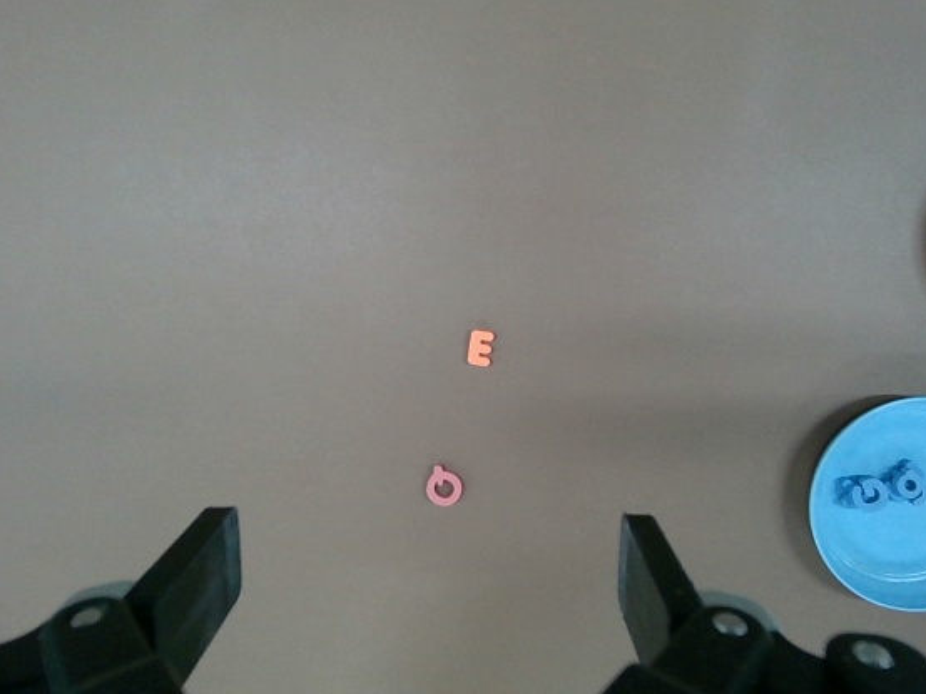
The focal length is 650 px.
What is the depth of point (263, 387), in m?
0.60
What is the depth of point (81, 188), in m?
0.59
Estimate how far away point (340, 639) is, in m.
0.62
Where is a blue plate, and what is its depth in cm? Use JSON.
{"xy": [916, 562], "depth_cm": 60.3}
